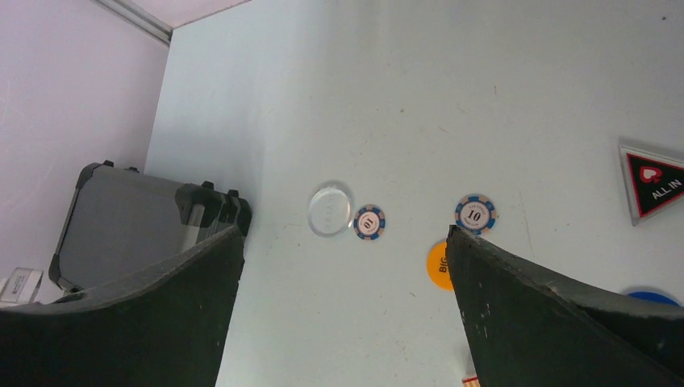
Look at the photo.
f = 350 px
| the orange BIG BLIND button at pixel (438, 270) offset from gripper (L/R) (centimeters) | right: 9.7 |
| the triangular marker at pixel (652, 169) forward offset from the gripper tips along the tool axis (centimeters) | 11.6 |
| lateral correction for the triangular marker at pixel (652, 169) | right |
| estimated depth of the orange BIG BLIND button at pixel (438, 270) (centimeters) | 35.9 |
